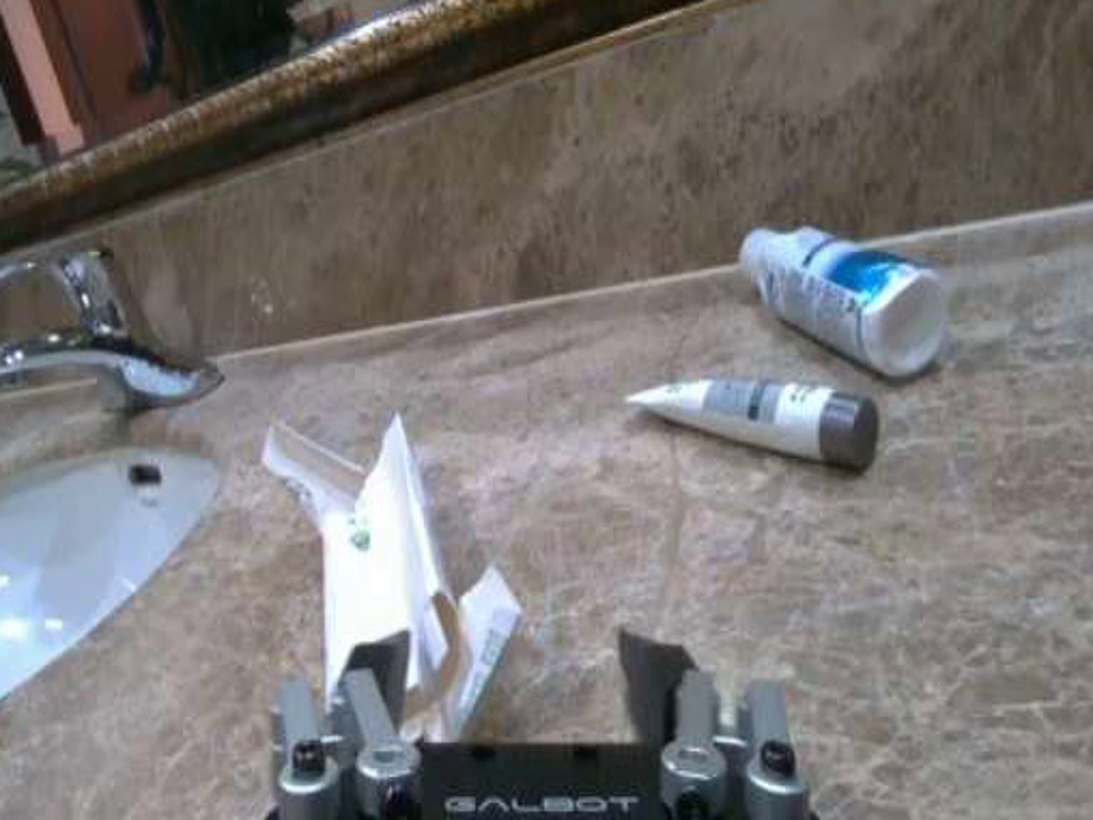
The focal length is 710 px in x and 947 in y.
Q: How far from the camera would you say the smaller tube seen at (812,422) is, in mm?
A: 279
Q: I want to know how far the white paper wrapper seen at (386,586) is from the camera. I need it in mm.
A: 273
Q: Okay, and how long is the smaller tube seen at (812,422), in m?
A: 0.101
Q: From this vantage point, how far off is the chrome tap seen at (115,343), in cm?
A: 60.5
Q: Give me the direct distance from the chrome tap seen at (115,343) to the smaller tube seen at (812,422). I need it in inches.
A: 22.0
